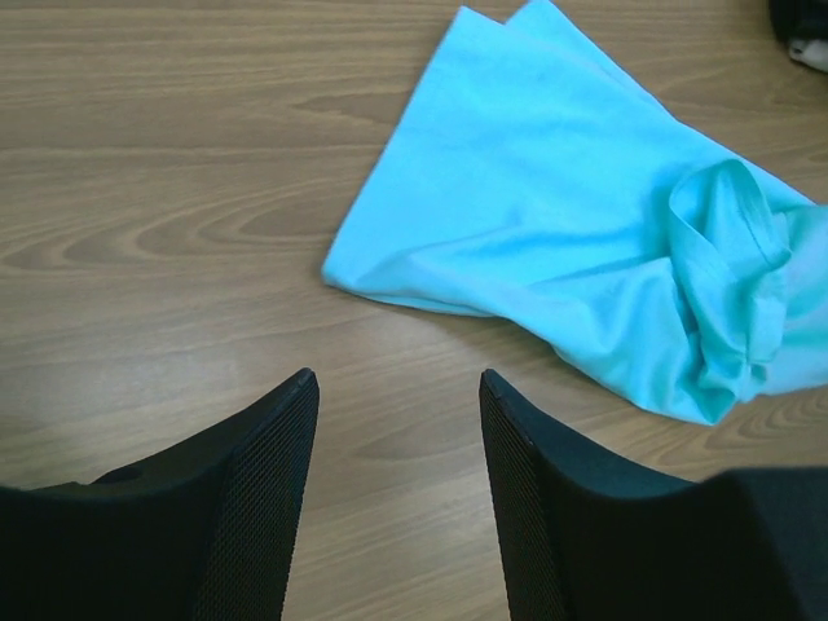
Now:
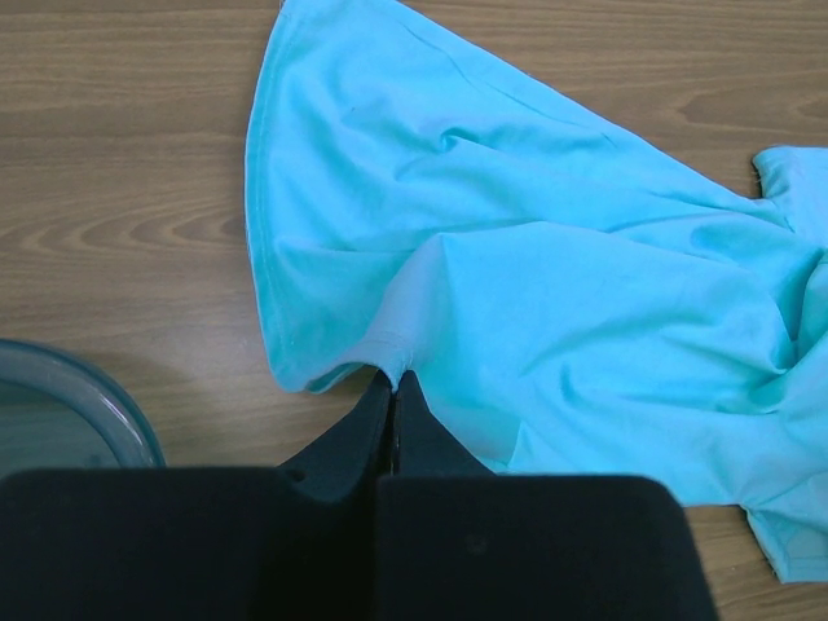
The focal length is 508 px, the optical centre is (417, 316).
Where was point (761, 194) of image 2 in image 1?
hidden
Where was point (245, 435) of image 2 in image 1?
hidden
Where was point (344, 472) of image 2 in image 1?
on the gripper
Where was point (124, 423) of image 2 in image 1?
out of view
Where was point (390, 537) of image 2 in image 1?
on the gripper
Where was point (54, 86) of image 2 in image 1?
out of view
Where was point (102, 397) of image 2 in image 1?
out of view
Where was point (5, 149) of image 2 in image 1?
out of view
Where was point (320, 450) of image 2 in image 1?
on the gripper
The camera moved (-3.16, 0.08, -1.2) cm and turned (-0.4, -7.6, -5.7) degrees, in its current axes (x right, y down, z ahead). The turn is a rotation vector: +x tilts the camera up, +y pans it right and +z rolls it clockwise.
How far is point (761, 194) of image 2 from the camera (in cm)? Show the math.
Same point in image 1: hidden, so can't triangulate
Estimated depth ≈ 38.0 cm
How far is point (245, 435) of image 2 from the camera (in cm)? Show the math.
Same point in image 1: hidden, so can't triangulate
Estimated depth ≈ 29.2 cm
